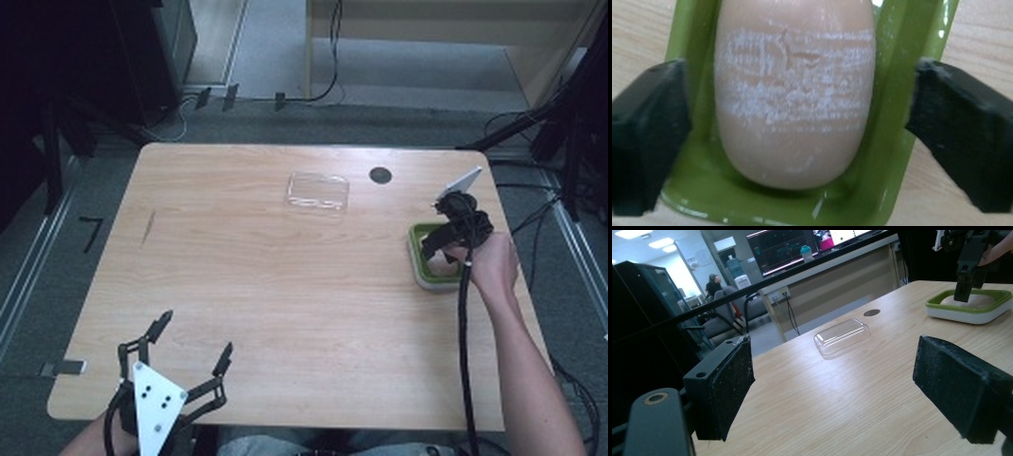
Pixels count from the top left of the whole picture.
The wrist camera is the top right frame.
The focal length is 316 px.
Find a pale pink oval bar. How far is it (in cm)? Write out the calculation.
Location: (794, 66)
Edges: (713, 65), (874, 65)
Size in pixels = 874 − 713 = 161 px
Actual size ≈ 4.3 cm
Distance from the camera = focal length × actual size ÷ size in pixels = 316 × 4.3 ÷ 161 = 8.4 cm
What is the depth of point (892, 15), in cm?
12.7
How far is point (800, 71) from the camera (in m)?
0.08
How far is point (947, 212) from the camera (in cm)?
15.2
